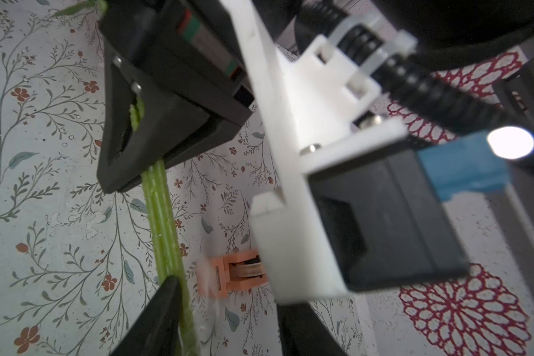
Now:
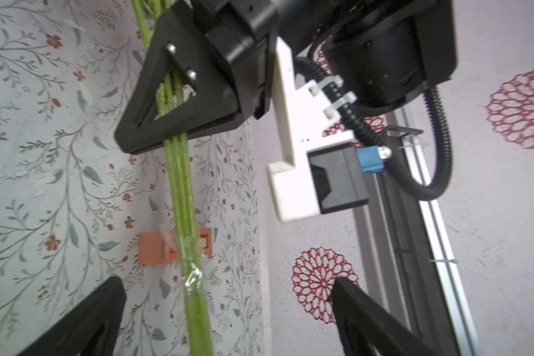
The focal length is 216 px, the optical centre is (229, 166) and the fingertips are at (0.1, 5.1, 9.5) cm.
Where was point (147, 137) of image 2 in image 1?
[120, 174]
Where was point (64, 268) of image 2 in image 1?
[122, 307]
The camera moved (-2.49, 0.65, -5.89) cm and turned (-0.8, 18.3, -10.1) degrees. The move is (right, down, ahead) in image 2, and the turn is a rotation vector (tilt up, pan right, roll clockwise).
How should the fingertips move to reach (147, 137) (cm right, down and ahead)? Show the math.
Match in image 1: (120, 174)
Lens distortion: small
Without the rotation = (120, 174) rotated by (0.8, -18.3, 10.1) degrees = (13, 141)
Shift in x = 13 - 147 = -134 px
Pixels from centre = 13 - 229 = -216 px
Depth = (focal length * move right - pixels from centre * move ahead) / shift = (216 * (-2.49) - (-216) * (-5.89)) / (-134) = (-537.84 - 1272.24) / (-134) = -1810.08 / (-134) = 13.5 cm
Right of the camera = (x - centre x) * depth / focal length = (147 - 229) * 13.5 / 216 = -5.1 cm
Down from the camera = (y - centre y) * depth / focal length = (137 - 166) * 13.5 / 216 = -1.8 cm
From the fingertips = (right, down, depth) - fingertips = (-5.1, -1.8, 13.5) - (0.1, 5.1, 9.5) = (-5.2, -6.9, 4.0) cm
Between the fingers? no
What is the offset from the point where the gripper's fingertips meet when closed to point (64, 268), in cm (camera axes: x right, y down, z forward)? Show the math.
Match in image 1: (122, 307)
Lens distortion: small
Without the rotation = (122, 307) rotated by (0.8, -18.3, 10.1) degrees = (-15, 308)
Shift in x = -15 - 64 = -79 px
Pixels from centre = -15 - 229 = -244 px
Depth = (focal length * move right - pixels from centre * move ahead) / shift = (216 * (-2.49) - (-244) * (-5.89)) / (-79) = (-537.84 - 1437.16) / (-79) = -1975 / (-79) = 25.0 cm
Right of the camera ≈ -19.1 cm
Down from the camera ≈ 11.0 cm
From the fingertips = (right, down, depth) - fingertips = (-19.1, 11.0, 25.0) - (0.1, 5.1, 9.5) = (-19.2, 5.9, 15.5) cm
Between the fingers? no
